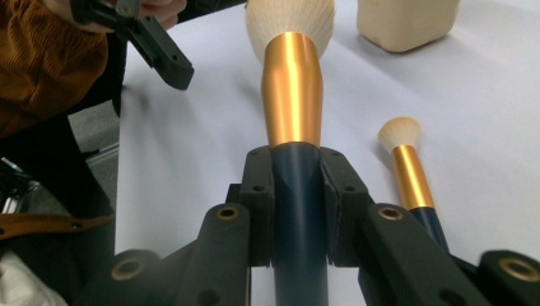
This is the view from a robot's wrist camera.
Please tell me the depth of point x=121, y=87 as seen from the camera.
A) 29 in
B) 14 in
Answer: B
Please identify which of point x=238, y=147 and point x=352, y=162 is nearest the camera.
A) point x=352, y=162
B) point x=238, y=147
Answer: A
How distant is point x=88, y=241 from point x=121, y=87?
A) 8 in
B) 6 in
Answer: A
Can you tell how far point x=392, y=212 is from the camera?
A) 3 in
B) 4 in
Answer: A
how far between point x=319, y=282 and point x=61, y=26
A) 11 in
B) 3 in
C) 5 in
Answer: A
Compute the depth of point x=61, y=26 in camera coordinates.
A) 1 in
B) 5 in
C) 9 in
D) 2 in
Answer: C
Could you estimate how far point x=88, y=241 is from the camera?
A) 7 in
B) 13 in
C) 3 in
Answer: B
